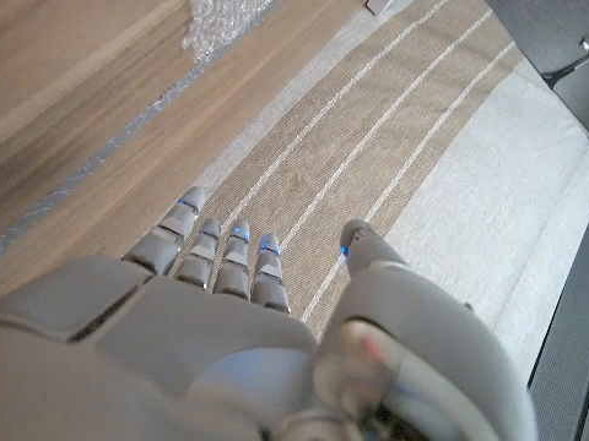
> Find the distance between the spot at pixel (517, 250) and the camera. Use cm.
74 centimeters
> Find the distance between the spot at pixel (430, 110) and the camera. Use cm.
75 centimeters
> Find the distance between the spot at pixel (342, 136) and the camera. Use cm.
64 centimeters
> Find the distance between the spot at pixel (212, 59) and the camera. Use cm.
28 centimeters
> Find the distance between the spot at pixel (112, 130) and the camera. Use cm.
21 centimeters
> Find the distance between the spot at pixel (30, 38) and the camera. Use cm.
12 centimeters
